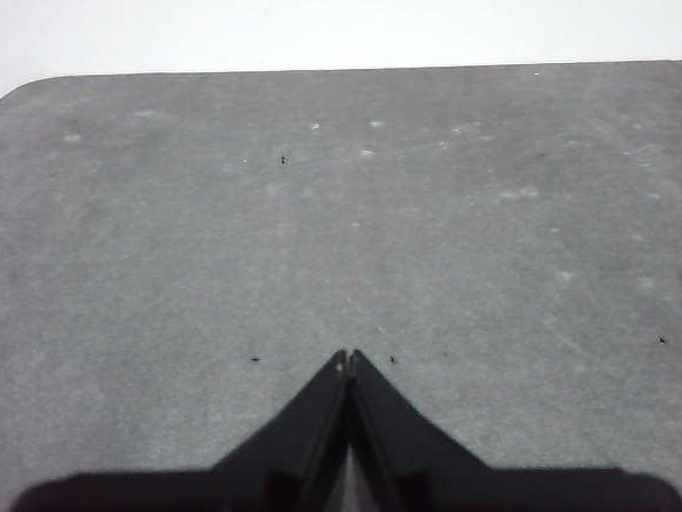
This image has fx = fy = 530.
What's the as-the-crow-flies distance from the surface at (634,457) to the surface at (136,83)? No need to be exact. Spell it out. Sixty-four centimetres
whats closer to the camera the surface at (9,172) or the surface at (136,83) The surface at (9,172)
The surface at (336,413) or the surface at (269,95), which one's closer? The surface at (336,413)
